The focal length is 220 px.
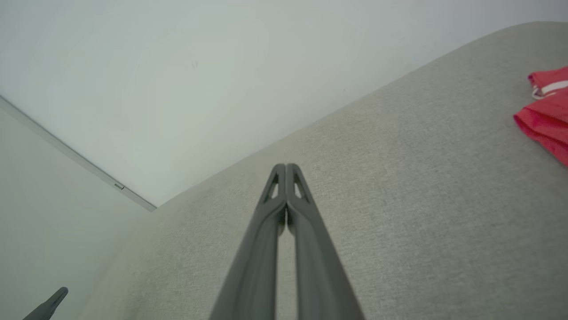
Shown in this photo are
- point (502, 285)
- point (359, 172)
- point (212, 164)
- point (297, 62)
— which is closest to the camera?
point (502, 285)

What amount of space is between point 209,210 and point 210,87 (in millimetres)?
376

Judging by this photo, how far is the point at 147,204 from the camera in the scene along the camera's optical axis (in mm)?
1002

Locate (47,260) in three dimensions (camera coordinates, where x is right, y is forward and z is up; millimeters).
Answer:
(-768, 655, -338)

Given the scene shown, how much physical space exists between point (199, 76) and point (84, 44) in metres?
0.340

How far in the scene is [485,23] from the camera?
47.9 centimetres

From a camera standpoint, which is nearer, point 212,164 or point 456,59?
point 456,59

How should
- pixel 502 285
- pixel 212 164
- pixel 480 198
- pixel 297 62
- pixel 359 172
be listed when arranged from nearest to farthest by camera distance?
pixel 502 285 < pixel 480 198 < pixel 359 172 < pixel 297 62 < pixel 212 164

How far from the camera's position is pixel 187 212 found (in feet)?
1.660

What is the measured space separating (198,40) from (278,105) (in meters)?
0.272

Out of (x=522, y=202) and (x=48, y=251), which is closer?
(x=522, y=202)

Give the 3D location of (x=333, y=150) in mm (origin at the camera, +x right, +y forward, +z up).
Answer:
(81, 346, 10)

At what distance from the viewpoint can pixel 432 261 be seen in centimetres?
17.4

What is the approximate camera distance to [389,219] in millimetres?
215

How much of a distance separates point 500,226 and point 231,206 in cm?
35.9

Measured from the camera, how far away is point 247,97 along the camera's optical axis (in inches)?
25.35

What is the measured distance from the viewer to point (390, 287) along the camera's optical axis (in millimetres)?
178

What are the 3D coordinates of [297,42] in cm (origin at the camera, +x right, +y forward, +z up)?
(3.6, 54.5, 28.9)

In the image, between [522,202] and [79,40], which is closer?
[522,202]

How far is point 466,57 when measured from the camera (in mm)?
344

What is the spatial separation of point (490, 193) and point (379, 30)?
47.4 centimetres

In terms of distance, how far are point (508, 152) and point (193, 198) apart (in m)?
0.582

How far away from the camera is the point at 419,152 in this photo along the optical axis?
0.827 feet
